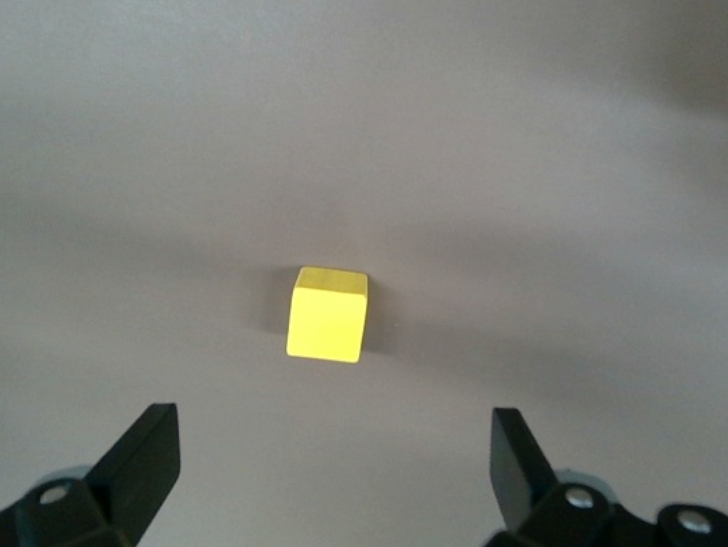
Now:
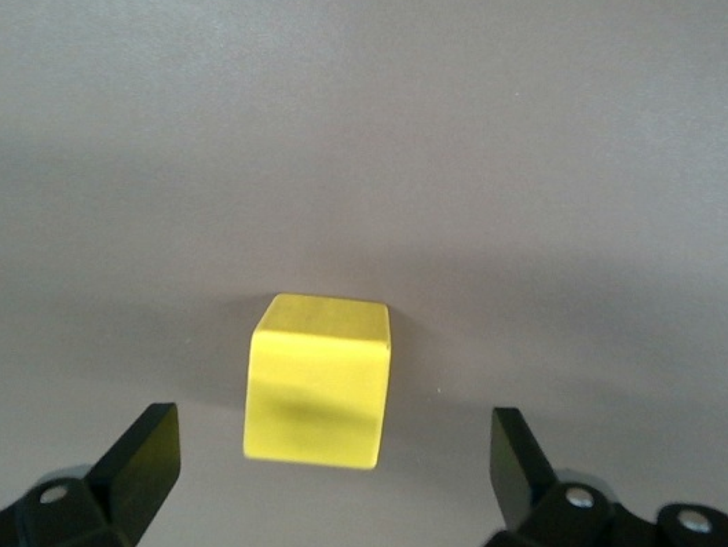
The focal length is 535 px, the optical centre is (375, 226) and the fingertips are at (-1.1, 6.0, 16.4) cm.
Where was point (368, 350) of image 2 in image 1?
[356, 300]
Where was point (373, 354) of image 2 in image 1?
[358, 301]
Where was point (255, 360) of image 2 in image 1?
[295, 303]
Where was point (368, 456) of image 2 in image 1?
[353, 356]
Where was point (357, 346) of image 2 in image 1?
[350, 297]
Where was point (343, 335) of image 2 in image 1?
[342, 291]
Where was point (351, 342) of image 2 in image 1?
[347, 294]
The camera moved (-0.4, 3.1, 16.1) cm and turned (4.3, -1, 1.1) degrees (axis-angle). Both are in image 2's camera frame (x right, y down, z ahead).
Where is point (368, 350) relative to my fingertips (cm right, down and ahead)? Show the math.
Match in image 1: (356, 300)
Lens distortion: small
Without the rotation = (356, 300) rotated by (-4.3, 1, -1.1) degrees = (367, 342)
Parallax in y = 342 − 350 = -8 px, too small to triangulate
Estimated depth ≈ 18.4 cm
Right of the camera = (x − centre x) × depth / focal length = (368 − 375) × 18.4 / 535 = -0.2 cm
Down from the camera = (y − centre y) × depth / focal length = (350 − 226) × 18.4 / 535 = 4.3 cm
From the fingertips = (right, down, depth) − fingertips = (-0.2, 4.3, 18.4) − (-1.1, 6.0, 16.4) = (0.9, -1.7, 2.0) cm
Between the fingers? no
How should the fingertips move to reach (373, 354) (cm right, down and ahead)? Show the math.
Match in image 1: (358, 301)
Lens distortion: small, but the point shifts too little to triangulate reliably
Estimated depth ≈ 18.3 cm
Right of the camera = (x − centre x) × depth / focal length = (373 − 375) × 18.3 / 535 = -0.1 cm
Down from the camera = (y − centre y) × depth / focal length = (354 − 226) × 18.3 / 535 = 4.4 cm
From the fingertips = (right, down, depth) − fingertips = (-0.1, 4.4, 18.3) − (-1.1, 6.0, 16.4) = (1.0, -1.6, 1.9) cm
Between the fingers? no
